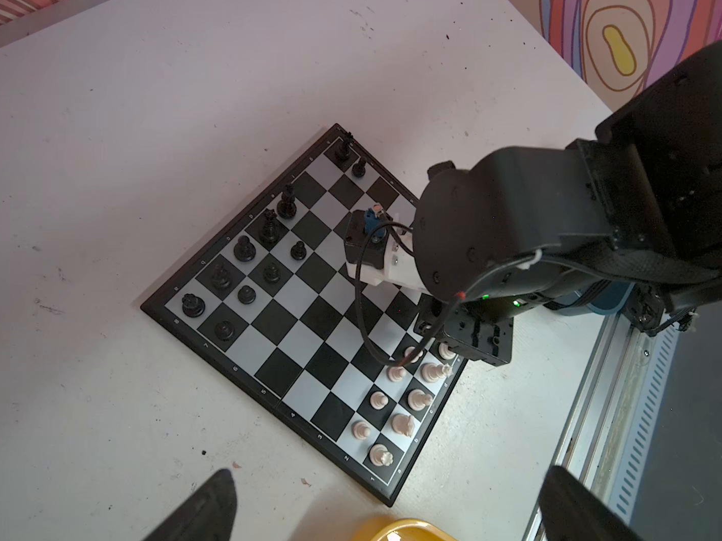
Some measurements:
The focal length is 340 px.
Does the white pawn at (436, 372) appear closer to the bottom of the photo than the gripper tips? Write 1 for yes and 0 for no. 0
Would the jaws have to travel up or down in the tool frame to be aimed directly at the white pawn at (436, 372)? down
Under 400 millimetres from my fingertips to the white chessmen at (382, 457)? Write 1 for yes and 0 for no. 1
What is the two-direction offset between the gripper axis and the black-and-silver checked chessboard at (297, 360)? left 81 millimetres; down 110 millimetres
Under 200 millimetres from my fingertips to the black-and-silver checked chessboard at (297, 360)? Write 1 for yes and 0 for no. 0
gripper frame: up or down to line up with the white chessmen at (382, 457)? down
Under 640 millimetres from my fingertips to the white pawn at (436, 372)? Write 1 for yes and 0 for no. 1
